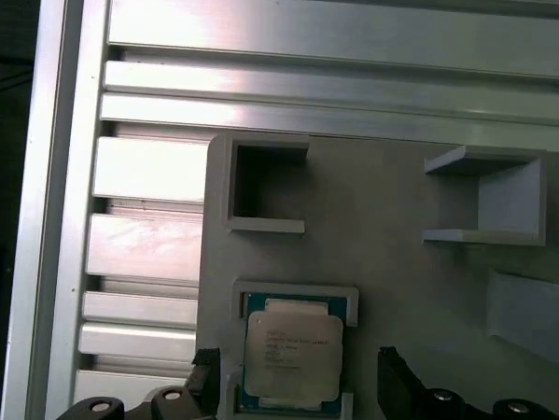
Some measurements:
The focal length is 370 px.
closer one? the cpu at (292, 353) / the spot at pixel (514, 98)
The cpu at (292, 353), by the look of it.

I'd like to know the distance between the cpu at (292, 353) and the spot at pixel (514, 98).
17.2 cm

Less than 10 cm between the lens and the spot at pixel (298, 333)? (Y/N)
N

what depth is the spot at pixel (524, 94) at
Close to 19.3 cm.

